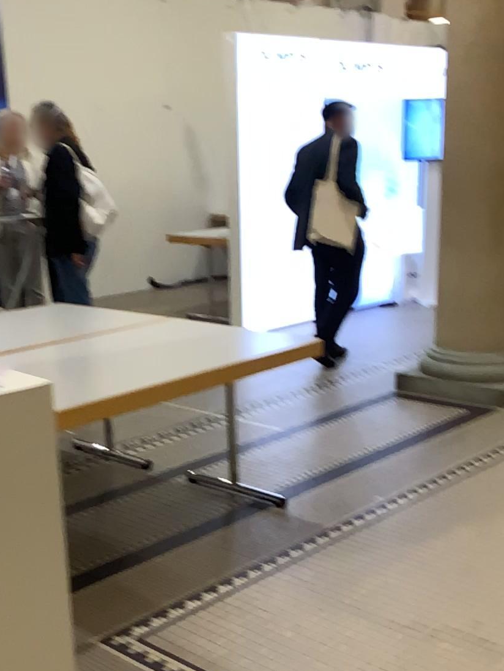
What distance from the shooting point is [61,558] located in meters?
2.31

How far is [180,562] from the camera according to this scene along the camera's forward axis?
11.8ft

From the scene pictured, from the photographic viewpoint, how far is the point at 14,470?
2180 mm

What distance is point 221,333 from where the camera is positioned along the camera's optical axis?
390cm

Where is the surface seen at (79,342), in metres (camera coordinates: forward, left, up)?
(3.70, 0.66, -0.03)

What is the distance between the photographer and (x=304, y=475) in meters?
4.46

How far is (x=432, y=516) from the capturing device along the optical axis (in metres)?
3.96

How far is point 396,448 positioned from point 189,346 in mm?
1567

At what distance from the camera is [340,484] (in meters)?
4.34

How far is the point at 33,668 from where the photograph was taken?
2.28m

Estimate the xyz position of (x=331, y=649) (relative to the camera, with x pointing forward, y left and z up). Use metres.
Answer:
(2.90, -0.24, -0.96)

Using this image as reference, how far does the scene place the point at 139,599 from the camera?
331 centimetres

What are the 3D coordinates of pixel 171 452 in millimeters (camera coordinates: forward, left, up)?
(4817, 403, -584)
